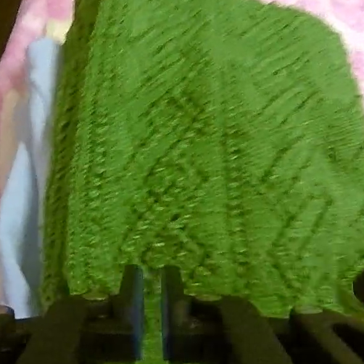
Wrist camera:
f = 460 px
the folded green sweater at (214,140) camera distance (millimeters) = 219
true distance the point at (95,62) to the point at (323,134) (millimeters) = 134
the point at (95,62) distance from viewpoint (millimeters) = 219
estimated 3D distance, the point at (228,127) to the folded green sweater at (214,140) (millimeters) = 11
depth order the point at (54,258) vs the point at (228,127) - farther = point at (228,127)
